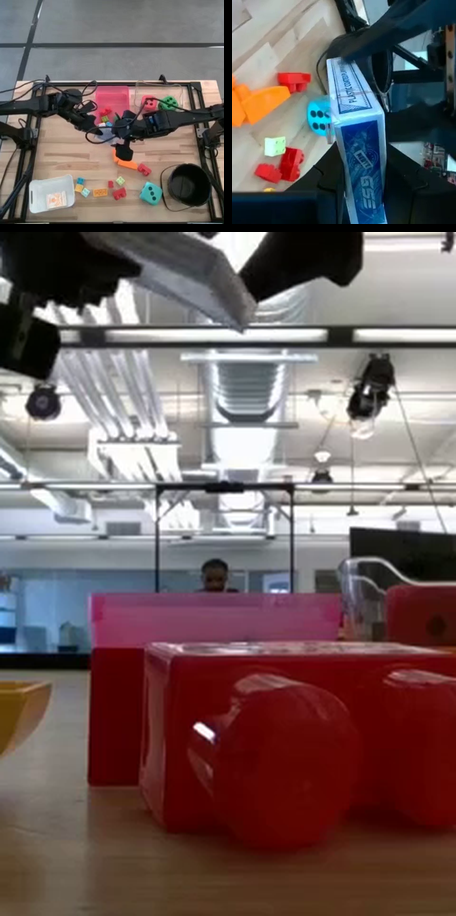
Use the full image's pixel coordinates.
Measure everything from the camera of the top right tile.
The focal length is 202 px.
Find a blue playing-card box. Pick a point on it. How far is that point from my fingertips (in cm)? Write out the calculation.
Where the fingertips would meet: pixel (361, 149), depth ≈ 11.0 cm
Blue playing-card box: pixel (356, 143), depth ≈ 7.5 cm
Ahead = object depth - fingertip depth = 7.5 - 11.0 = -3.5 cm
Right of the fingertips ≈ -0.5 cm
Down from the fingertips ≈ -0.8 cm
Total distance = √(ahead² + right² + down²) = √((-3.5)² + (-0.5)² + (-0.8)²) = 3.6 cm
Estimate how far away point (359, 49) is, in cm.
12.7
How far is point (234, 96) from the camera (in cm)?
28.0
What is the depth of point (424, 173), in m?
0.068
